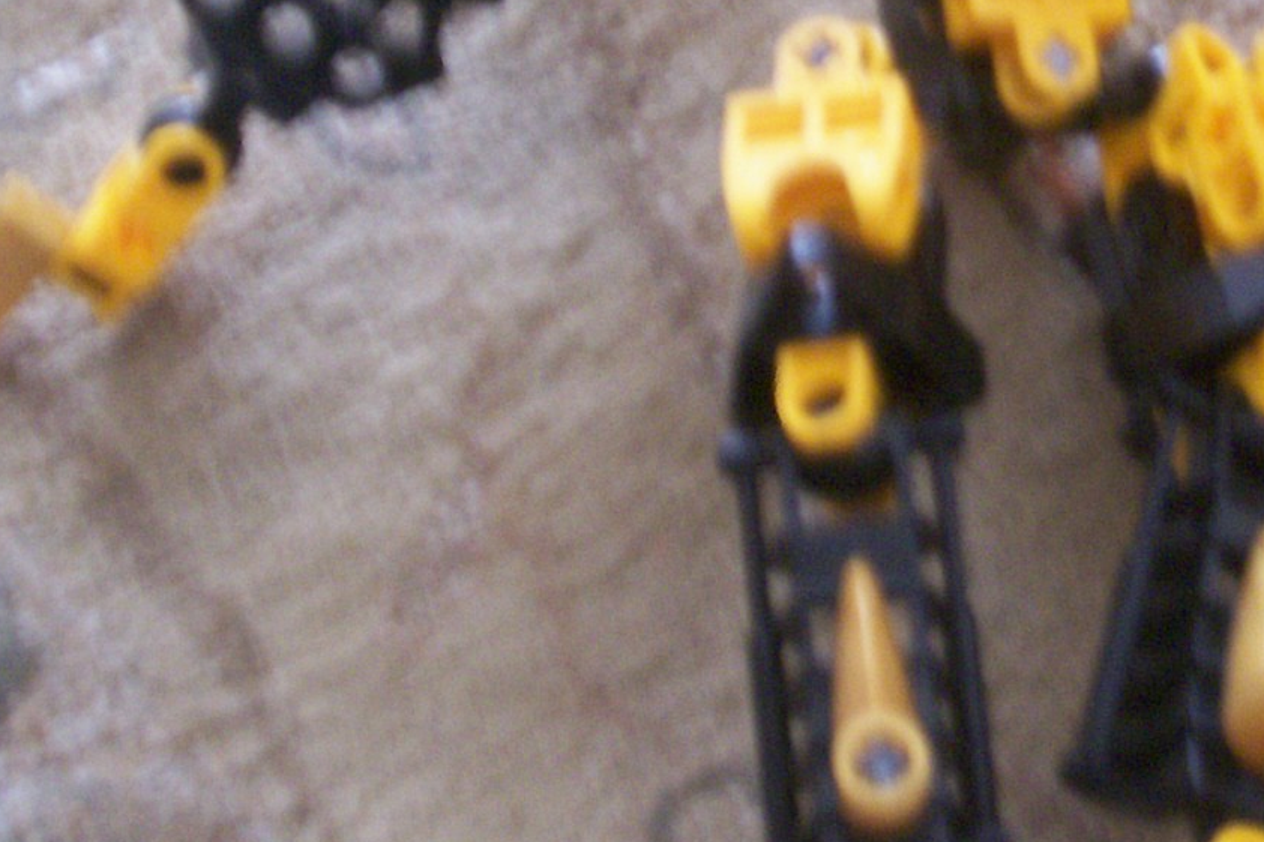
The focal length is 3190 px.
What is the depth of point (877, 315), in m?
0.282
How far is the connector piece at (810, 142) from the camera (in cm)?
29.8
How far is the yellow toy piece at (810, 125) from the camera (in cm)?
29.8
